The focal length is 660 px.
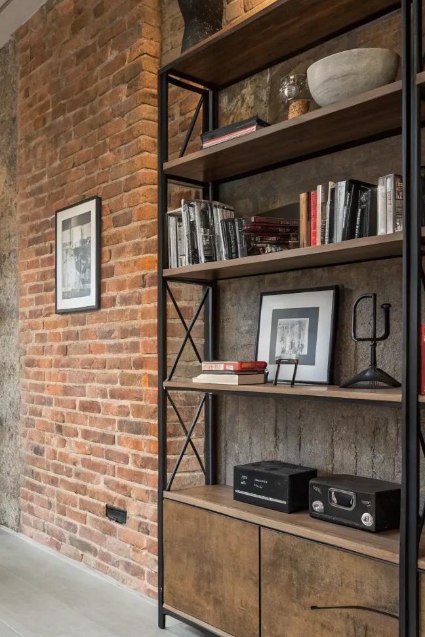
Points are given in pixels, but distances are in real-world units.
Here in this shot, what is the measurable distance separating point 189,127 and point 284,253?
3.39 ft

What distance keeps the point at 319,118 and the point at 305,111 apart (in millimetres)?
202

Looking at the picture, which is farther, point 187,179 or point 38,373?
point 38,373

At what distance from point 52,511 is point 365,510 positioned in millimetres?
2172

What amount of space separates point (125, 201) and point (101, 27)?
3.09 ft

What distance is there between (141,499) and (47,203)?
1.77 meters

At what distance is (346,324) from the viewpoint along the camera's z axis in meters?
2.39

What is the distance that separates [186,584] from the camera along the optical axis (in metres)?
2.55

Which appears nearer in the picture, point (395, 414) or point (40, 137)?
point (395, 414)

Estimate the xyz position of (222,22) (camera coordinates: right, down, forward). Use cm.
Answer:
(4, -123, 278)

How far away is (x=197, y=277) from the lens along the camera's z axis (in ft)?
9.03

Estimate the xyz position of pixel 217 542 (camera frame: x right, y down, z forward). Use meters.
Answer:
(0.02, 0.82, 2.42)

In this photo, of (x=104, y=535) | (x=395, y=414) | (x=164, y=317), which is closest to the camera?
(x=395, y=414)

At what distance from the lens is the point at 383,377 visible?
2098mm

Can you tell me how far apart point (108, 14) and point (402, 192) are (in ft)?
6.73

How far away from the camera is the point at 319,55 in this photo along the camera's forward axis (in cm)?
249

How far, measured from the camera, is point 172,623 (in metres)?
2.75

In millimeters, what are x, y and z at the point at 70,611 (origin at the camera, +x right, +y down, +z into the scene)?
(-616, 1273, 2851)

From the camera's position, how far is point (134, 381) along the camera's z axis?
307cm

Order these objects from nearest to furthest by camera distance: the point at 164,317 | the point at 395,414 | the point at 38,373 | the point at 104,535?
the point at 395,414 → the point at 164,317 → the point at 104,535 → the point at 38,373

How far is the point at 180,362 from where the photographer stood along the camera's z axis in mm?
2980

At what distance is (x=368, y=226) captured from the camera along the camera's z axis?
2.09 metres
